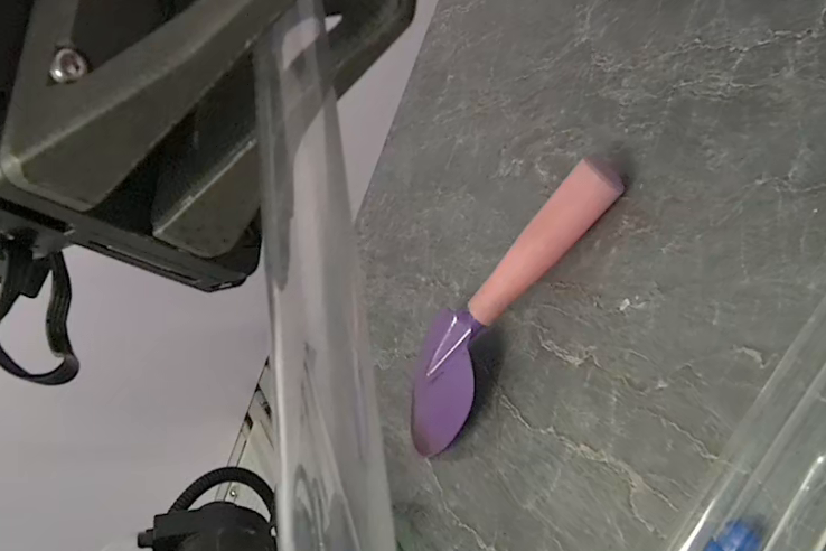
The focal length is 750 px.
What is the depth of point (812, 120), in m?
0.298
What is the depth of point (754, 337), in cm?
29.6
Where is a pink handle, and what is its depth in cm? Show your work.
Position in the image: (590, 188)
Endpoints: (472, 315), (609, 169)
Size in pixels = sqrt((609 - 472)^2 + (315 - 169)^2) = 200 px
Real size ≈ 10.0 cm
Distance = focal length * real size / size in pixels = 750 * 10.0 / 200 = 37.5 cm
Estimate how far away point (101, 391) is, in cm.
71.7
